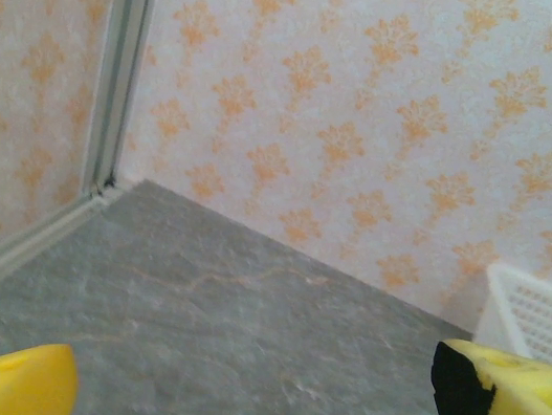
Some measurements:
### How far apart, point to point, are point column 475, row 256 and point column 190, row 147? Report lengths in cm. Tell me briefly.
Around 38.9 centimetres, point to point.

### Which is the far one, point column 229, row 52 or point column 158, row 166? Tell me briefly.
The more distant is point column 158, row 166.

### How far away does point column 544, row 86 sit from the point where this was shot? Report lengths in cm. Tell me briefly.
Somewhere near 43.9 centimetres.

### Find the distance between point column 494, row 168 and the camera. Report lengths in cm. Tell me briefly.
The camera is 48.1 centimetres from point column 494, row 168.

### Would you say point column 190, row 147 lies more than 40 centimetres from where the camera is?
Yes.

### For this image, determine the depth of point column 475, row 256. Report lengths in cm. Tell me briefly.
I'd say 52.6 centimetres.

